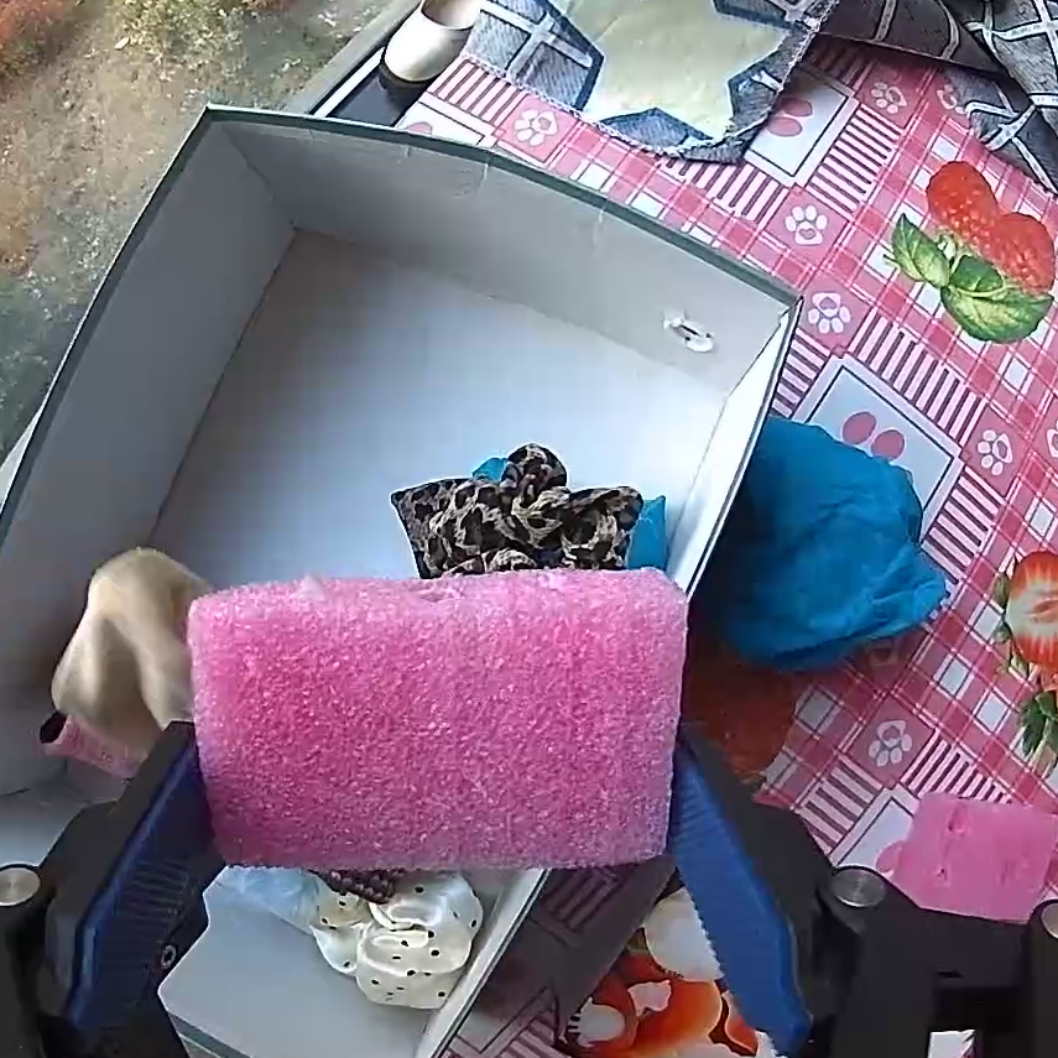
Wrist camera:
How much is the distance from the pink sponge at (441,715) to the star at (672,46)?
31.4 cm.
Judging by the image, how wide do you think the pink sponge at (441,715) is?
4.1 cm.
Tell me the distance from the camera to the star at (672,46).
27.5 cm.
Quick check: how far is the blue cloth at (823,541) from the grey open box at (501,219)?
14.8 cm.
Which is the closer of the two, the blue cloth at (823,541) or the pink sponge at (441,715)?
The pink sponge.
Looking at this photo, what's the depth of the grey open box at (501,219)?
23.5 cm.
